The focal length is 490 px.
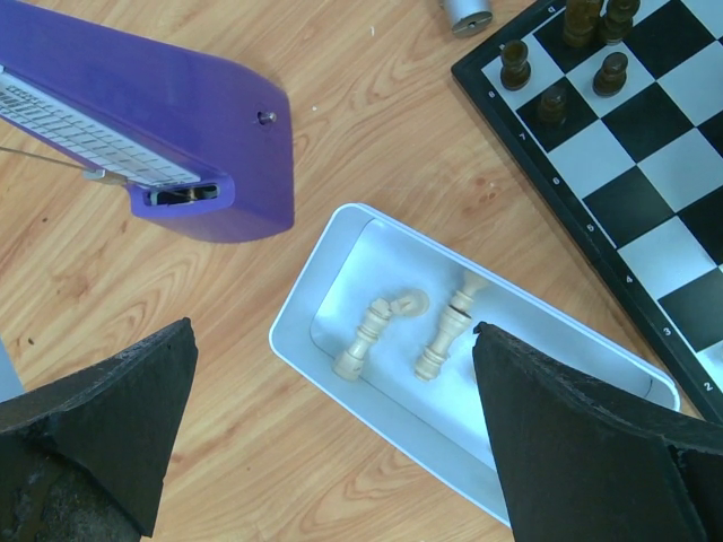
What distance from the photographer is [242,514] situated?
13.63 inches

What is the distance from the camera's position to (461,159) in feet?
1.01

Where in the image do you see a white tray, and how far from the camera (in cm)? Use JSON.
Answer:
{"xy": [467, 418], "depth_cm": 29.9}

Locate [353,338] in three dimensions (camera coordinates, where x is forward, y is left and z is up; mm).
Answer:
(324, 6, -45)

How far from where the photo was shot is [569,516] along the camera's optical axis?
90mm

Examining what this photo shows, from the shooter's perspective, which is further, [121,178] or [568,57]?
[568,57]

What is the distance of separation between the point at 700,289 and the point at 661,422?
211mm

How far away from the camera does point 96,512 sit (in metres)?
0.09

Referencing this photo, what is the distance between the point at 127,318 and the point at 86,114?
22.0 cm

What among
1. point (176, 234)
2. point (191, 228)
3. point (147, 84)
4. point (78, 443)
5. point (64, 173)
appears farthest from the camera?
point (64, 173)

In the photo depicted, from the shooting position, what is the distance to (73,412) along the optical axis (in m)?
0.08

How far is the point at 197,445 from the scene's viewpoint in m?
0.36

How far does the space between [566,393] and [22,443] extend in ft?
0.30

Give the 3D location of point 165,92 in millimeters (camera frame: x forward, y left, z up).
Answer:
(242, 99, 90)

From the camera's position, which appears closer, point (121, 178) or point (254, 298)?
point (121, 178)

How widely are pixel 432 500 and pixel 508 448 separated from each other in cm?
20.9

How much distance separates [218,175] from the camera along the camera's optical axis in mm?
282

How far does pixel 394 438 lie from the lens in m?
0.26
